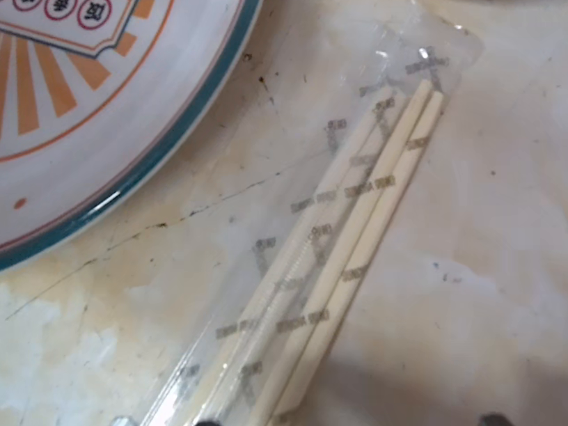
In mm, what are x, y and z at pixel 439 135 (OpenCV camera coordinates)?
(46, -21, 132)

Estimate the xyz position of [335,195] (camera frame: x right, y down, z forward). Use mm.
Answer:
(16, -5, 136)

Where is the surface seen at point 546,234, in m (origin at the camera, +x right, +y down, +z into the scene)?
(0.072, 0.005, 0.119)

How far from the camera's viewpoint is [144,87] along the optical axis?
0.499 ft

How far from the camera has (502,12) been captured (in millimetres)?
134

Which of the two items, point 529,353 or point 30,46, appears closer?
point 529,353

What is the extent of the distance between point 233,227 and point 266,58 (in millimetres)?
52

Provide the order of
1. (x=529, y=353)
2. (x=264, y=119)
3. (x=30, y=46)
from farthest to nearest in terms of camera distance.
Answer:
1. (x=30, y=46)
2. (x=264, y=119)
3. (x=529, y=353)

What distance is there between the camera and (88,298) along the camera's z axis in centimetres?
15.0

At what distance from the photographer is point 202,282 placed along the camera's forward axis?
14.1 cm

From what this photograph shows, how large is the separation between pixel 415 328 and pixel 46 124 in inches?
5.10

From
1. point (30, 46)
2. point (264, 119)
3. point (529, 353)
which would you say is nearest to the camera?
point (529, 353)

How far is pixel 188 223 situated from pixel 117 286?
0.027 m

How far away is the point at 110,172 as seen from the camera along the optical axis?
13.8 centimetres

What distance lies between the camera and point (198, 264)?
14.3cm

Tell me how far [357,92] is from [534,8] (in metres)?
0.060

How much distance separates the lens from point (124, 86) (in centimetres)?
15.5

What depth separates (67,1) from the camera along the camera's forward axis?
0.171m

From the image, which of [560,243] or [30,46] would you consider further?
[30,46]

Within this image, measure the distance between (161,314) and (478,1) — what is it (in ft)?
0.427

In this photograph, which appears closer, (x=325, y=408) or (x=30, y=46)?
(x=325, y=408)

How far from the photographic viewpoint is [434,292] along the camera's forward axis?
0.405 feet

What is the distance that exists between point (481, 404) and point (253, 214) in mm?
78
